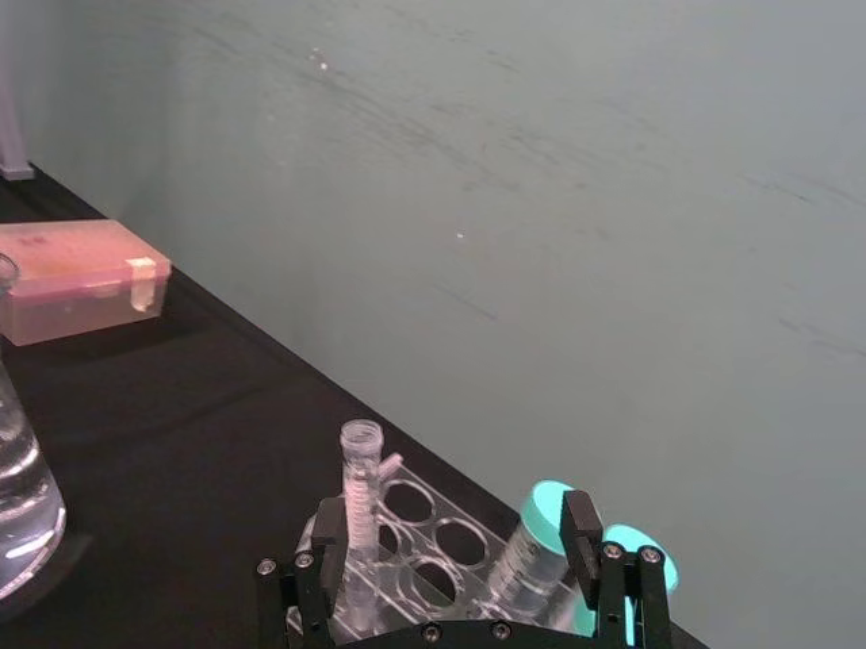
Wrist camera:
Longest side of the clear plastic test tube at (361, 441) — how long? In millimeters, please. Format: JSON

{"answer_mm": 67}

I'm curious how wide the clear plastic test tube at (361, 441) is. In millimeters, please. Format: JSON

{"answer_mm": 16}

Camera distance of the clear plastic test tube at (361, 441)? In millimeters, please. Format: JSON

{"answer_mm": 237}

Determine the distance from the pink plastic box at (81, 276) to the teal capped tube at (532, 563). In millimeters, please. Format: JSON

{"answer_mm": 360}

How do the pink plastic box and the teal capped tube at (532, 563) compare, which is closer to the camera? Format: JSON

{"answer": "teal capped tube"}

